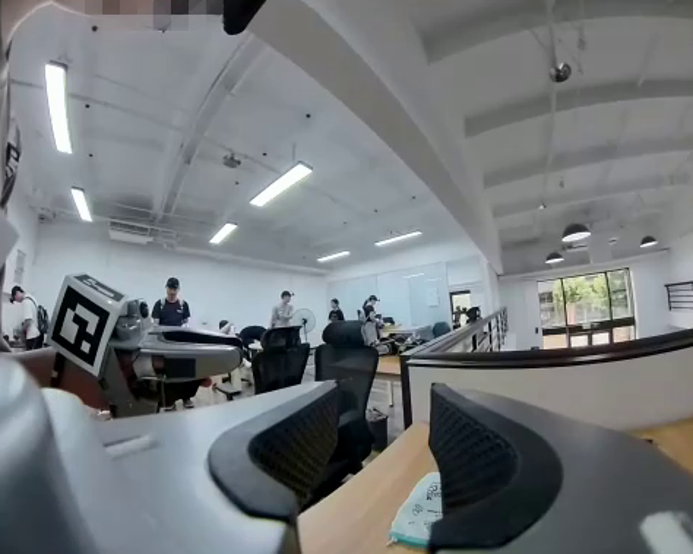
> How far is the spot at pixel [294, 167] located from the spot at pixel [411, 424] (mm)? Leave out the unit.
2558
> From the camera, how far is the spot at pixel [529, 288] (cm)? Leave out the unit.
534.0
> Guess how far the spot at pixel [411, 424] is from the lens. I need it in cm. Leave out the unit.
81.3
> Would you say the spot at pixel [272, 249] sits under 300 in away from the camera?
yes
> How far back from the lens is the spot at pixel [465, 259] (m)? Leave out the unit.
5.209
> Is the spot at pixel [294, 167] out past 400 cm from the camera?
no
